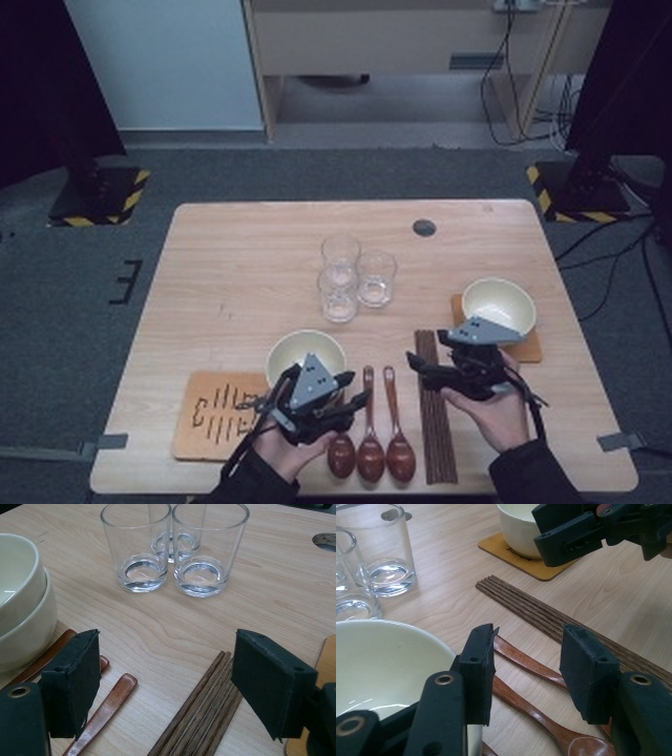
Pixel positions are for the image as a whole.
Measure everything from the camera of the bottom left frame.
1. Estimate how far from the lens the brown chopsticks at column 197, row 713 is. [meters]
Estimated at 0.182 m.
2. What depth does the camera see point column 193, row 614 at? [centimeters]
Close to 25.3 cm.
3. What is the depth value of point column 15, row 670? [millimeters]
The depth is 207 mm.
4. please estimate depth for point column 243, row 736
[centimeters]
Its depth is about 17.6 cm.
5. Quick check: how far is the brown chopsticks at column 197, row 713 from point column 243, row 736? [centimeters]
I'd say 3.6 cm.
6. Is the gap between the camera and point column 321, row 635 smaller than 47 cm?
Yes
